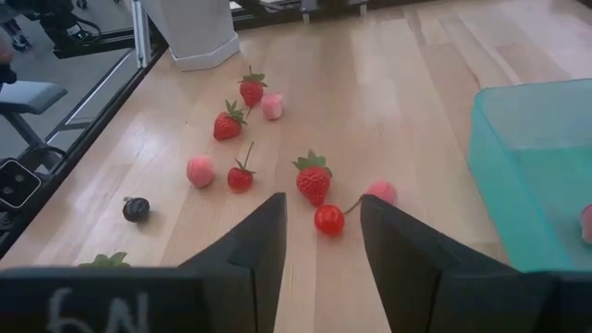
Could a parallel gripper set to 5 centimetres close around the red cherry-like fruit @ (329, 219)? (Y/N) Y
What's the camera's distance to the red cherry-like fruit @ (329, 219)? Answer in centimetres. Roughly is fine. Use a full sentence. The red cherry-like fruit @ (329, 219) is at a depth of 25 centimetres.
